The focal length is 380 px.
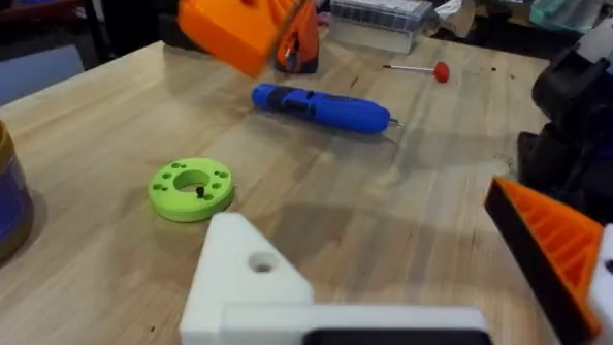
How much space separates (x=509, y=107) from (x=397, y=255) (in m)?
0.42

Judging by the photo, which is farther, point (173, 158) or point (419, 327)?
point (173, 158)

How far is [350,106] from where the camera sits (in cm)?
51.7

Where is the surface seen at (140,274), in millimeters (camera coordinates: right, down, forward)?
(-146, 90, 334)

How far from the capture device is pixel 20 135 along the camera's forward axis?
1.605ft

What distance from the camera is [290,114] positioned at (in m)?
0.57

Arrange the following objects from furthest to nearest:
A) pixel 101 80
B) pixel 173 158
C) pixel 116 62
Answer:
pixel 116 62 > pixel 101 80 > pixel 173 158

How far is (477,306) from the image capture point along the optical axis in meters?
0.33

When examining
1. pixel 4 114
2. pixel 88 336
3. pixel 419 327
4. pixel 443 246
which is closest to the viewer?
pixel 419 327

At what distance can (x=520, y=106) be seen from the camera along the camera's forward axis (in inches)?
25.21

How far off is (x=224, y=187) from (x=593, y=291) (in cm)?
32.6

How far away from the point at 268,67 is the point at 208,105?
17.6 centimetres

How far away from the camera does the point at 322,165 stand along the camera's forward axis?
0.47 meters

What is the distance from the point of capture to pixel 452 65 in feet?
2.54

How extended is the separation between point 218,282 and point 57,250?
303 mm

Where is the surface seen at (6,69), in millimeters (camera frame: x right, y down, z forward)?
(-1017, -349, 1290)

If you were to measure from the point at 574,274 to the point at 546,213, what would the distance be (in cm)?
2.7

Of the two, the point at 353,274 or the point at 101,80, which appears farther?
the point at 101,80

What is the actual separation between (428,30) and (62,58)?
1.29m

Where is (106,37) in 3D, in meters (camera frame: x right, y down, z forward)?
(-1.330, -0.898, 2.524)

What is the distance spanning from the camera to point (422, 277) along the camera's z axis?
1.138 ft

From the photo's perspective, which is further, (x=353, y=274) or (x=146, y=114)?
(x=146, y=114)

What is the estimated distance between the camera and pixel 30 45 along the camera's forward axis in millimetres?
1499
